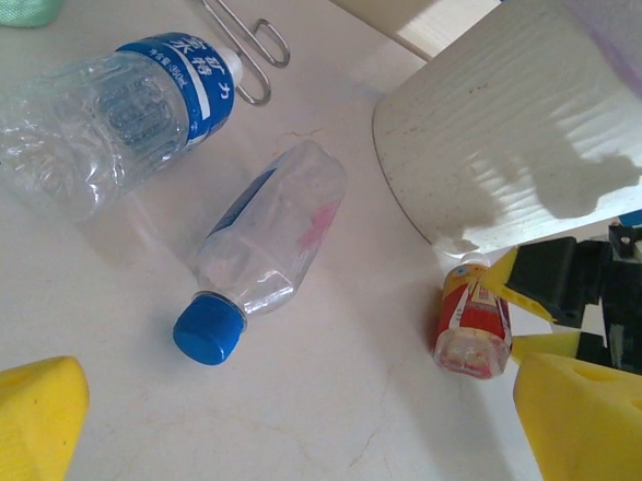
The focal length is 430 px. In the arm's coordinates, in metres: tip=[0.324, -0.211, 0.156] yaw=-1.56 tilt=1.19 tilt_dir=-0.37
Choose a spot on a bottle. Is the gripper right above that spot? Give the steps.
Bottle: pixel (254, 259)
Where the gripper would land: (75, 439)
Error right in the image ≈ 0.052 m
Error up in the image ≈ 0.084 m
Image right, in the arm's axes = (cos(yaw), sin(yaw)) = (cos(-1.56), sin(-1.56)) = (0.011, -1.000)
Image up, in the arm's axes = (-sin(yaw), cos(yaw)) = (1.000, 0.011)
Move = error right × image right + error up × image up = 0.052 × (0.011, -1.000) + 0.084 × (1.000, 0.011) = (0.085, -0.051) m
Target = tip + move = (0.324, -0.211) + (0.085, -0.051) = (0.409, -0.262) m
Length of the move = √(0.085² + (-0.051)²) = 0.099 m
Lined up (within 0.02 m)? 0.099 ≥ 0.02, so no
